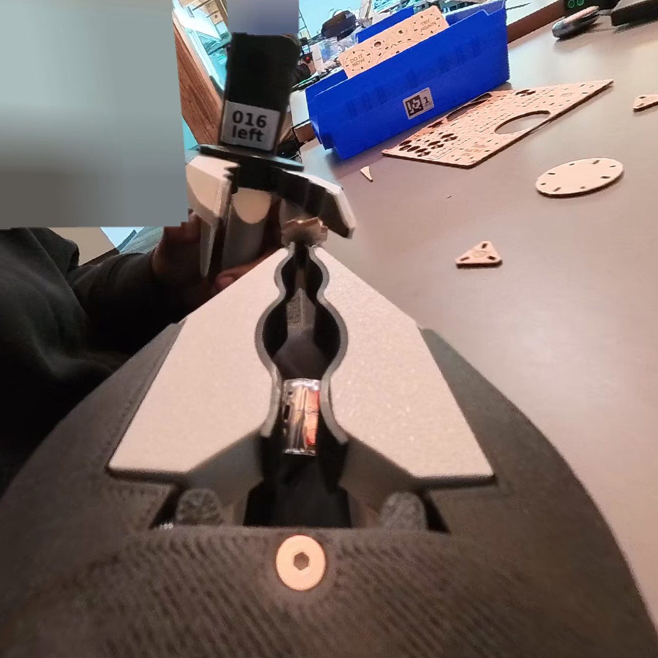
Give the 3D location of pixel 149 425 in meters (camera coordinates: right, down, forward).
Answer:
(-0.032, 0.017, 0.072)

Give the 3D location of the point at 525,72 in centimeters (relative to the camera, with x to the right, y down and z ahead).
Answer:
(28.6, -37.7, 56.7)

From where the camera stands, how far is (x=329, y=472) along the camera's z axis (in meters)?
0.080

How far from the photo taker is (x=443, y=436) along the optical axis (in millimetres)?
74

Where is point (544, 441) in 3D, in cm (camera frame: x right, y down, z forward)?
(3.7, 1.9, 7.4)

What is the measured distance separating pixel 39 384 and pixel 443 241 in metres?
0.285

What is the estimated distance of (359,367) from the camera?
86mm

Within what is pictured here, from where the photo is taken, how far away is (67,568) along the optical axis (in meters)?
0.054

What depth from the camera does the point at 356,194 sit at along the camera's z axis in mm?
465

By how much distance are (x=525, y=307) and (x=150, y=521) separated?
21.8 centimetres

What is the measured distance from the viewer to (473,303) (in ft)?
0.811

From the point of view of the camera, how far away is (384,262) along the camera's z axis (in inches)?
12.79

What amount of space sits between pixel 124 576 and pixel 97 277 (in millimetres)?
336

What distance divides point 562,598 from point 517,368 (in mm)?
162

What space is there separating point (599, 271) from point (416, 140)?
1.199 feet

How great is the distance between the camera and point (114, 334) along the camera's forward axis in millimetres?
329

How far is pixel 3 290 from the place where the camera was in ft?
0.716
